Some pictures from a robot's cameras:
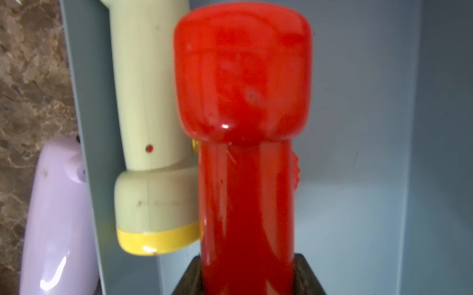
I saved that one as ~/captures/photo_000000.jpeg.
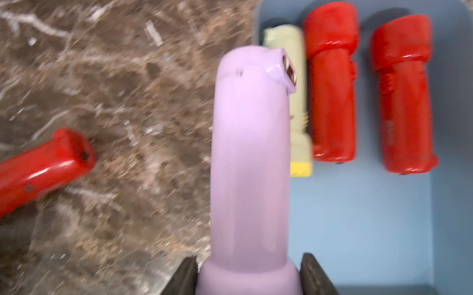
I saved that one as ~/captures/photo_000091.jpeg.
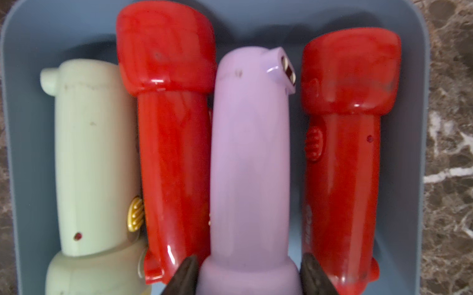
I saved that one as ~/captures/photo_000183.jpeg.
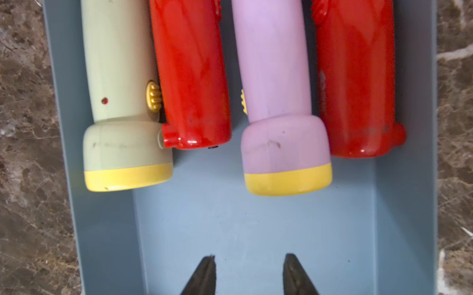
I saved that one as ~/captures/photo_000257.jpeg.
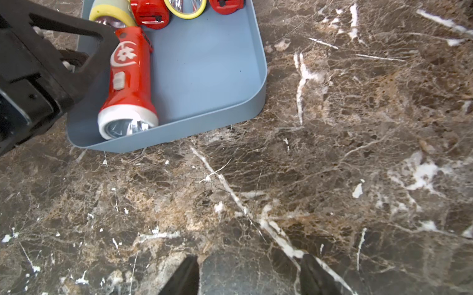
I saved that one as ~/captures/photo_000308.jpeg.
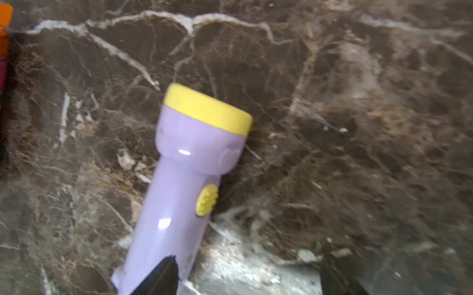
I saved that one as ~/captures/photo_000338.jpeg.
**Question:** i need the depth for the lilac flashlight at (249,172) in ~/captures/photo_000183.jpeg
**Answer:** 0.081 m

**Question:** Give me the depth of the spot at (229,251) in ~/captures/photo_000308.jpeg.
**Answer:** 0.171 m

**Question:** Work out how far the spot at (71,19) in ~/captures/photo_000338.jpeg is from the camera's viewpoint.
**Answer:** 0.184 m

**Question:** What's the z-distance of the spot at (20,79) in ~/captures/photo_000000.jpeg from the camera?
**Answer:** 0.133 m

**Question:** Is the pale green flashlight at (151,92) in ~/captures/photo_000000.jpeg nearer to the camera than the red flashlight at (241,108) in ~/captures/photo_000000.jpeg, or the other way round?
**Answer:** the red flashlight

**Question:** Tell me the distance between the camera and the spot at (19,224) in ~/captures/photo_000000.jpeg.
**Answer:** 0.147 m

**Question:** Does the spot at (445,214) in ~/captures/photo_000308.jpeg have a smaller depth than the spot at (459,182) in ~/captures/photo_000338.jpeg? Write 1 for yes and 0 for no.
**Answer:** 0

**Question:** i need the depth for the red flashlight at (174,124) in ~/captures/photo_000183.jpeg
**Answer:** 0.095 m

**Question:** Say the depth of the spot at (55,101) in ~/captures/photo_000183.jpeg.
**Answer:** 0.103 m

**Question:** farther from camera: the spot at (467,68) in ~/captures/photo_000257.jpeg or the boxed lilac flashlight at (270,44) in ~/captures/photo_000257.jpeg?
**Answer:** the spot at (467,68) in ~/captures/photo_000257.jpeg

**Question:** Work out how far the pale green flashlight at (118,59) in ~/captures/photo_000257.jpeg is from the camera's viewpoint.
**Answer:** 0.113 m

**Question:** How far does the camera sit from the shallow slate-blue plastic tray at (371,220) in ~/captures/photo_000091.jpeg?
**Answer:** 0.194 m

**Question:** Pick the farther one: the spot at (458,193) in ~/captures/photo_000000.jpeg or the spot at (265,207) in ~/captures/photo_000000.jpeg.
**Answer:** the spot at (458,193) in ~/captures/photo_000000.jpeg

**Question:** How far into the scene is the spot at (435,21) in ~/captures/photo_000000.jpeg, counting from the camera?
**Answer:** 0.107 m

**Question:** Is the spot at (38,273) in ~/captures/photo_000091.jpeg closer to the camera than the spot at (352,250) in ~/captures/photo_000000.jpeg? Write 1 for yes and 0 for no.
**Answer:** 0

